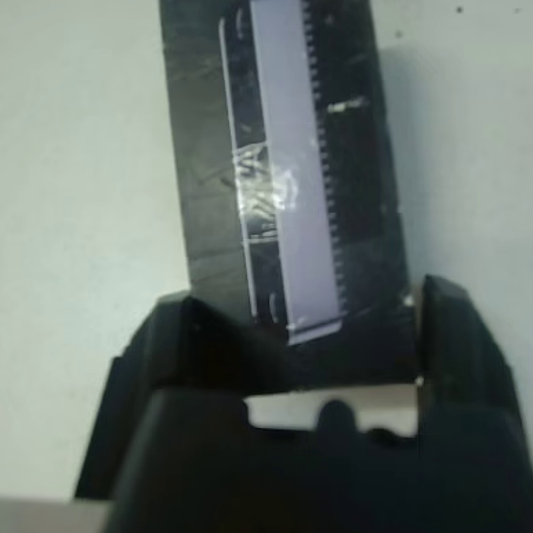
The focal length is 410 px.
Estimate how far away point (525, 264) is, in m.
0.111
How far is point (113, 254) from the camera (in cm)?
14.4
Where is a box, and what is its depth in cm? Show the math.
Pixel: (283, 158)
Edges: (181, 200), (392, 173)
Span in pixels = √((392 - 181)² + (200 - 173)²) = 213 px
Physical span ≈ 5.2 cm
Distance from the camera = focal length × physical span / span in pixels = 410 × 5.2 / 213 = 10.0 cm
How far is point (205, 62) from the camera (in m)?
0.102
